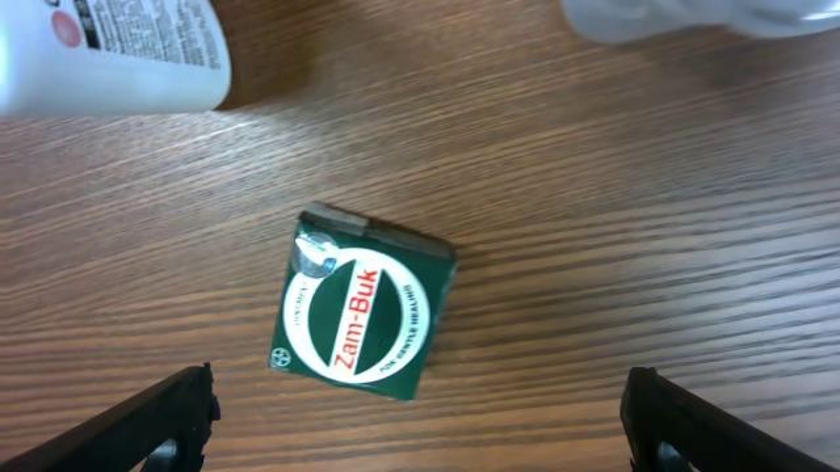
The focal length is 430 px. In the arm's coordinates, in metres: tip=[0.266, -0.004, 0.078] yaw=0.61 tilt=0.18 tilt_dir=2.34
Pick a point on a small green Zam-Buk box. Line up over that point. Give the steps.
Small green Zam-Buk box: pixel (365, 319)
Where the gripper would land: (423, 280)
Offset right in the picture ≈ -0.022 m
Offset up in the picture ≈ -0.015 m
Picture right, in the arm's axes = (cos(yaw), sin(yaw)) = (cos(0.61), sin(0.61)) = (0.820, 0.573)
Picture up, in the arm's axes = (-sin(yaw), cos(yaw)) = (-0.573, 0.820)
Move = offset right × picture right + offset up × picture up = -0.022 × (0.820, 0.573) + (-0.015) × (-0.573, 0.820) = (-0.009, -0.025) m
Target = tip + move = (0.266, -0.004) + (-0.009, -0.025) = (0.257, -0.029) m
Distance to move = √((-0.009)² + (-0.025)²) = 0.027 m
Lined up before moving (within 0.02 m)? 0.027 ≥ 0.02, so no
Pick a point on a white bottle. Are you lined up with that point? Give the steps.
White bottle: pixel (120, 54)
Where the gripper would land: (423, 280)
Offset right in the picture ≈ -0.072 m
Offset up in the picture ≈ 0.072 m
Picture right, in the arm's axes = (cos(yaw), sin(yaw)) = (cos(0.61), sin(0.61)) = (0.820, 0.573)
Picture up, in the arm's axes = (-sin(yaw), cos(yaw)) = (-0.573, 0.820)
Move = offset right × picture right + offset up × picture up = -0.072 × (0.820, 0.573) + 0.072 × (-0.573, 0.820) = (-0.100, 0.018) m
Target = tip + move = (0.266, -0.004) + (-0.100, 0.018) = (0.166, 0.014) m
Distance to move = √((-0.100)² + 0.018²) = 0.102 m
Lined up (within 0.02 m)? 0.102 ≥ 0.02, so no
